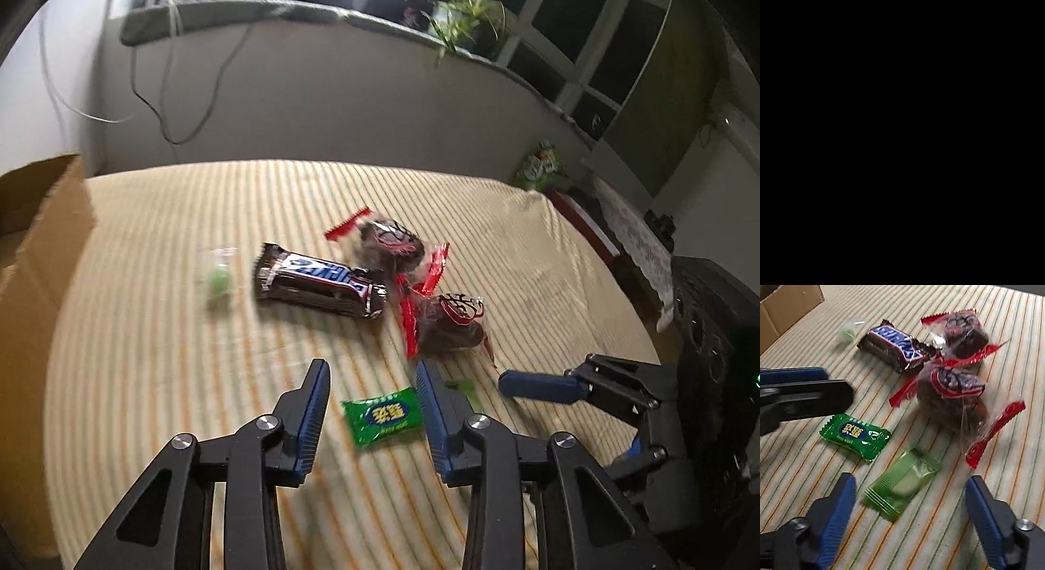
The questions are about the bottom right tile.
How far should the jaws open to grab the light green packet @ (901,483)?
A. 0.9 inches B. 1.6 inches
A
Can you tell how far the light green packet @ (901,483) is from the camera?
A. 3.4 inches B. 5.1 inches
B
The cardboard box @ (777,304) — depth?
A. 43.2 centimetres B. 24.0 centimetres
B
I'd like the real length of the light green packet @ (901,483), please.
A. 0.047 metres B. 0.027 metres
A
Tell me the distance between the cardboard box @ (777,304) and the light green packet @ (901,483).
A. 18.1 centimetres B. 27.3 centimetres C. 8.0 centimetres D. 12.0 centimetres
B
